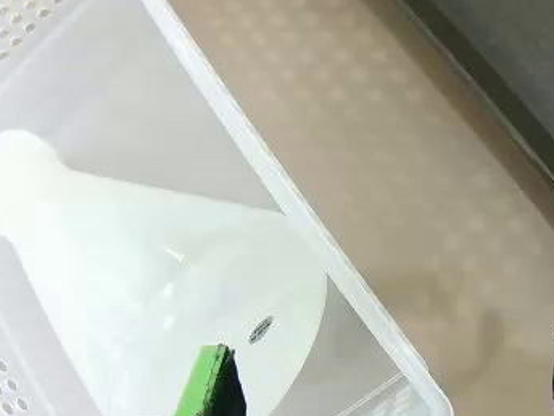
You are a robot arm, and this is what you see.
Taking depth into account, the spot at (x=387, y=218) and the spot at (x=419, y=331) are 5.2cm apart.
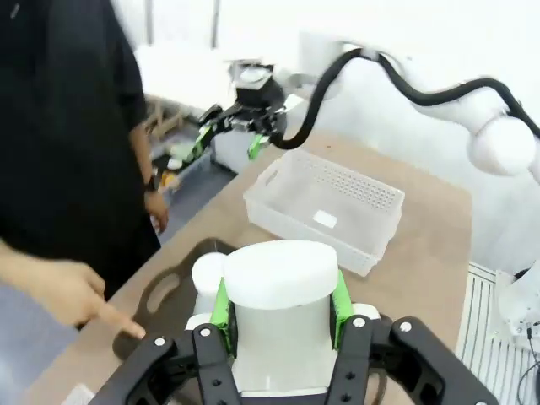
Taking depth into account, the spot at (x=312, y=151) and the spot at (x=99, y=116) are 56.6cm apart.
